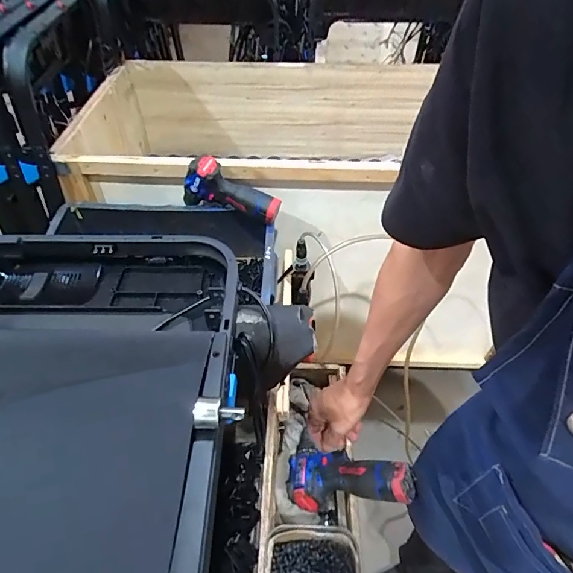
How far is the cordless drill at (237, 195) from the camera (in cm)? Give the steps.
Edge pixels: (184, 179), (281, 201)
Real size: about 21.3 cm
Size in the image = sqrt((281 - 184)^2 + (201 - 179)^2) = 99 px
Focal length: about 420 px
Distance = focal length * real size / size in the image = 420 * 21.3 / 99 = 90.4 cm
